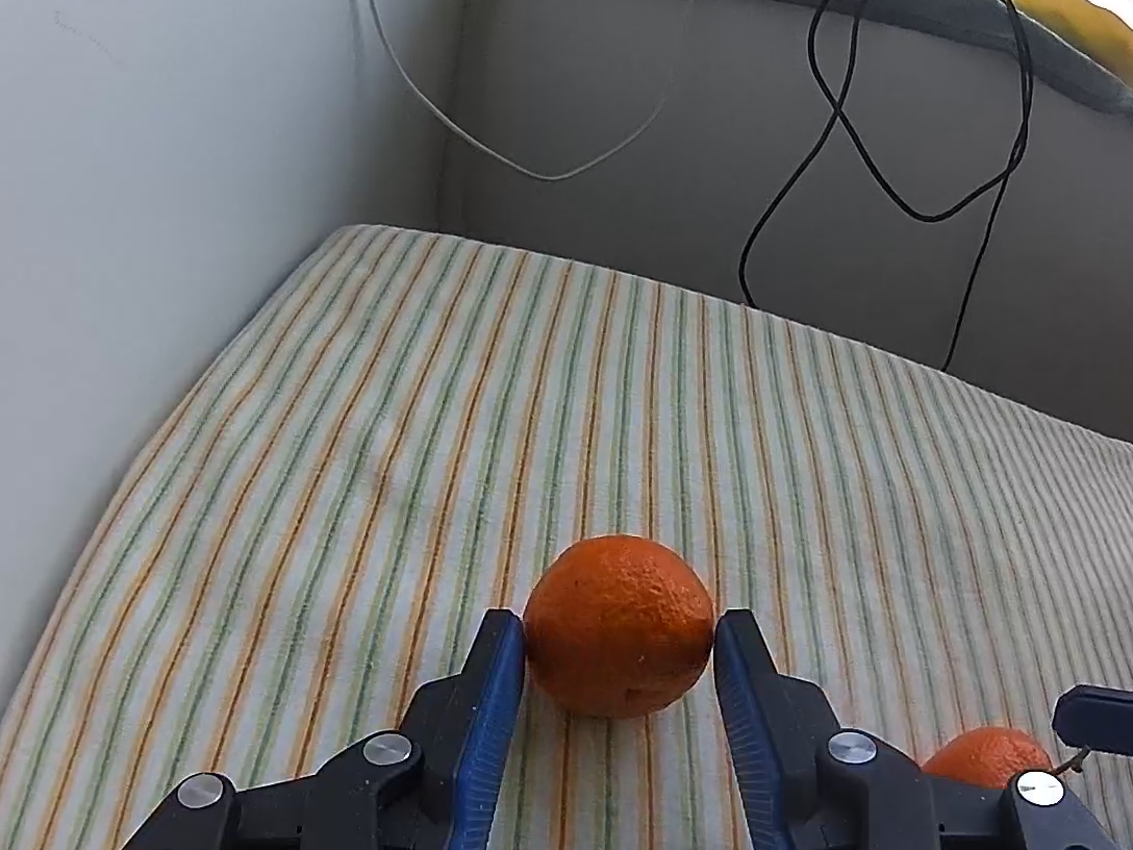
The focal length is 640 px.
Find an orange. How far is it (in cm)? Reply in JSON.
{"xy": [618, 625], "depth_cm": 10.8}
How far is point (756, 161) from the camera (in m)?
0.404
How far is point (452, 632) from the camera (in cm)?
13.9
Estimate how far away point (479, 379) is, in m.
0.198
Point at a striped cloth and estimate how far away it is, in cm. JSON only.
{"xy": [319, 419], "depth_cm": 17.1}
